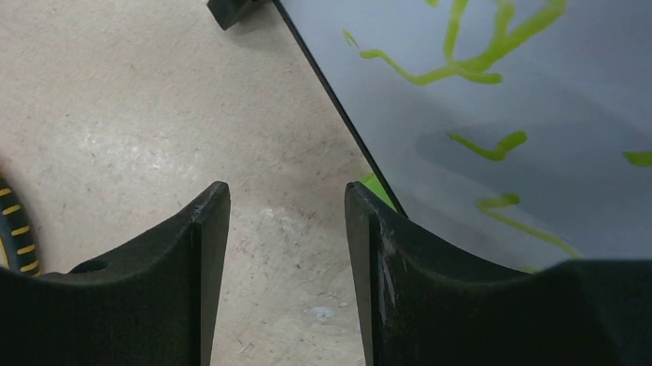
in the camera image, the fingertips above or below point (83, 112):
Below
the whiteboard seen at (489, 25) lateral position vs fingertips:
Right 3.5 cm
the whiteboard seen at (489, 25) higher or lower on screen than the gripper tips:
Higher
